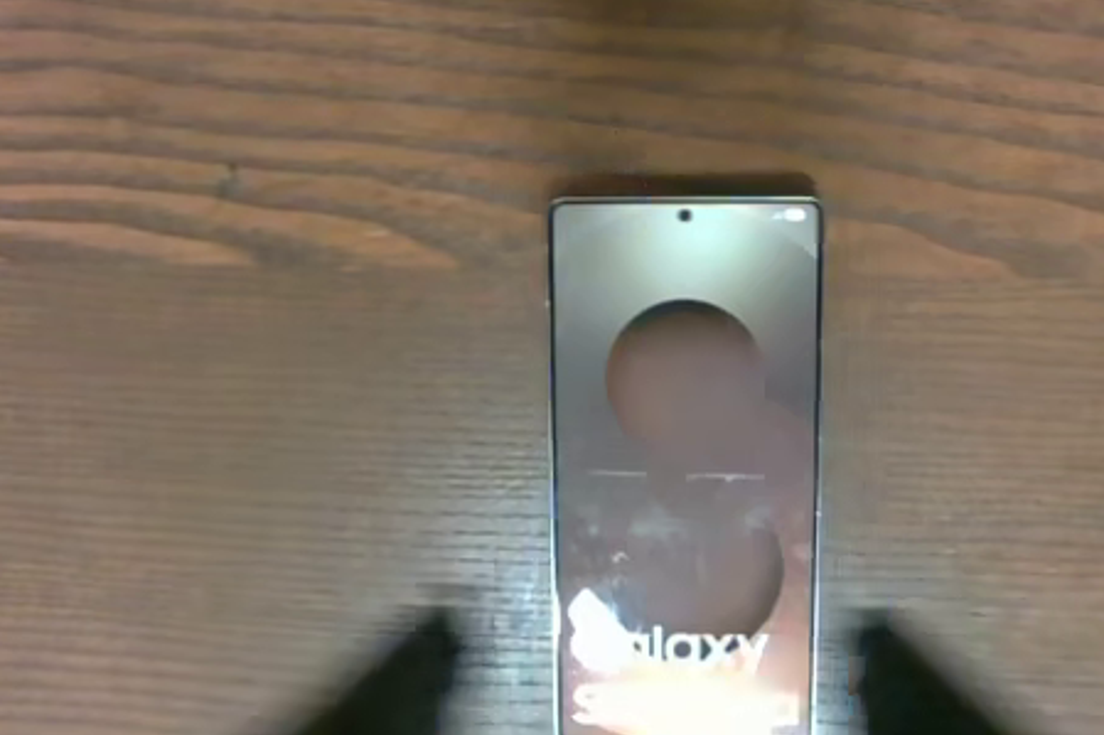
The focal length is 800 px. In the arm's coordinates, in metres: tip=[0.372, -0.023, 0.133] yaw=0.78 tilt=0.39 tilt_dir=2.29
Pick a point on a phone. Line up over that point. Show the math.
Phone: at (684, 396)
Spot straight below the gripper: (642, 458)
Gap right in the image ≈ 0.012 m
Gap up in the image ≈ 0.018 m
Image right, in the arm's axes = (cos(yaw), sin(yaw)) = (cos(0.78), sin(0.78)) = (0.711, 0.703)
Image up, in the arm's axes = (-sin(yaw), cos(yaw)) = (-0.703, 0.711)
Move = gap right · image right + gap up · image up = 0.012 · (0.711, 0.703) + 0.018 · (-0.703, 0.711) = (-0.004, 0.021) m
Goal = tip + move = (0.372, -0.023) + (-0.004, 0.021) = (0.368, -0.002) m
Distance to move = √((-0.004)² + 0.021²) = 0.021 m
Already lined up (within 0.02 m)? 0.021 ≥ 0.02, so no
